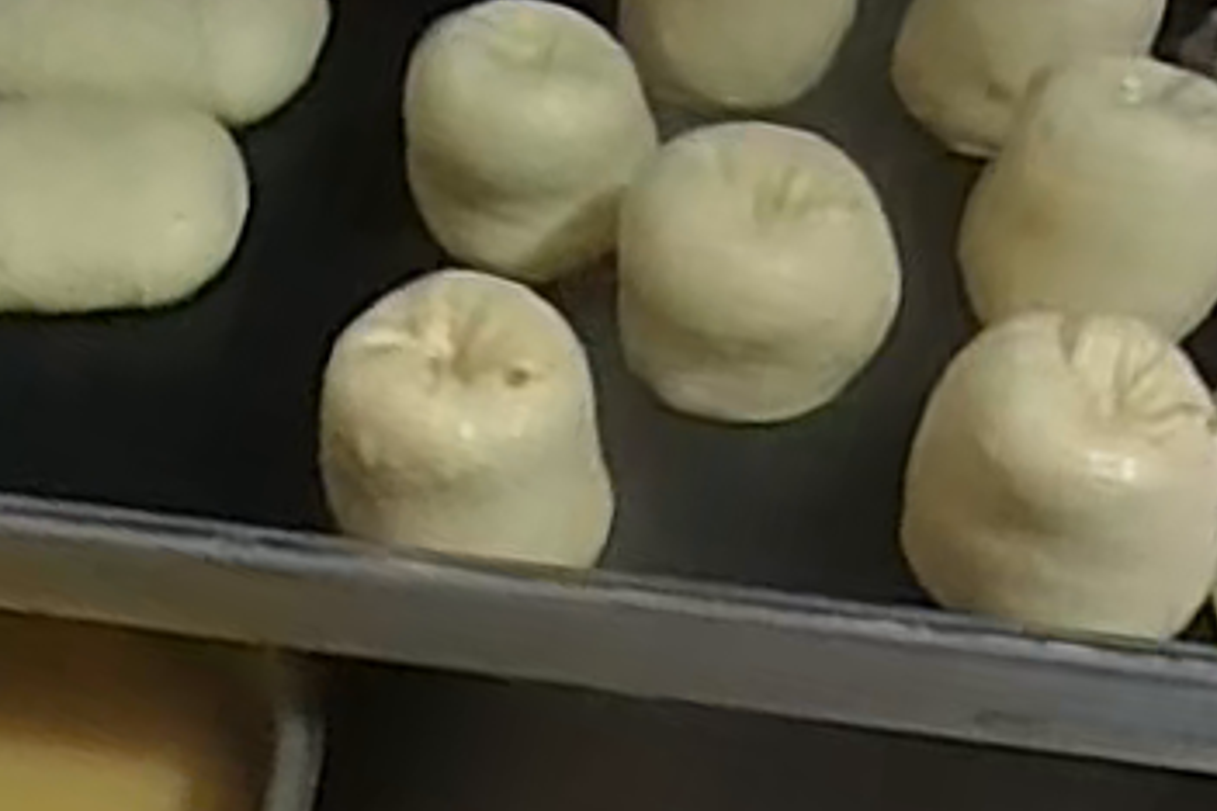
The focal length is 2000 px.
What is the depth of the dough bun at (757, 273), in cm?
43.7
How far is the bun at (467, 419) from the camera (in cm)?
39.8
